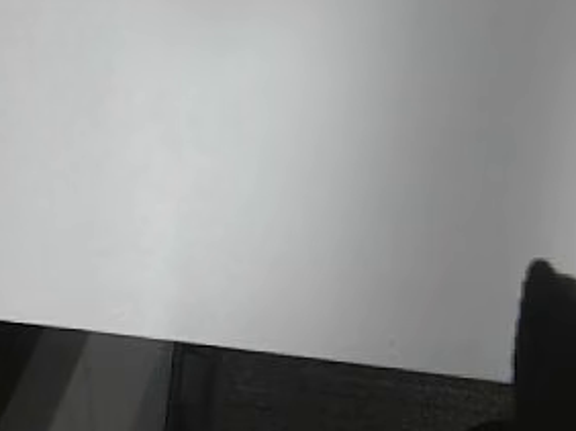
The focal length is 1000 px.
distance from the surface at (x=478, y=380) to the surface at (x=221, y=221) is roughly 3.7 inches
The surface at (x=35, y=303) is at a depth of 11.8 inches.
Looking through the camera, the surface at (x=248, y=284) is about 11.8 inches away.
